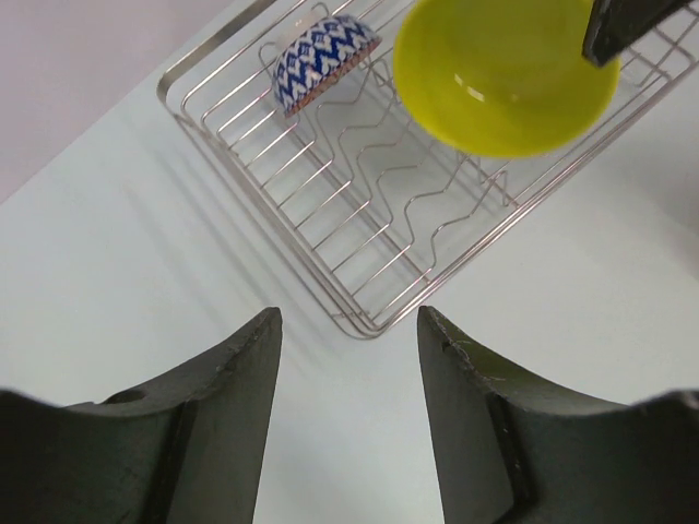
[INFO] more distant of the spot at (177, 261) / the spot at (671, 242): spot at (177, 261)
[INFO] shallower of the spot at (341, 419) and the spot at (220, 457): spot at (220, 457)
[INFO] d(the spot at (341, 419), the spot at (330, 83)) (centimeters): 32
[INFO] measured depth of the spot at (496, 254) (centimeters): 40
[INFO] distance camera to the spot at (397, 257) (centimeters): 41
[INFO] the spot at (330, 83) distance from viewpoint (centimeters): 42
